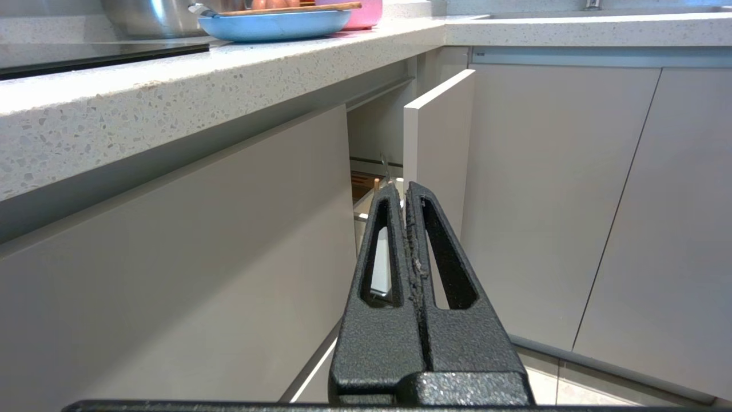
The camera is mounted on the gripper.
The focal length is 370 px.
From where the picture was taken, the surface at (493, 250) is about 88.6 cm away.
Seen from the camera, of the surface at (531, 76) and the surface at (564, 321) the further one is the surface at (564, 321).
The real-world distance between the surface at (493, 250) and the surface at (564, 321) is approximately 24.8 cm.
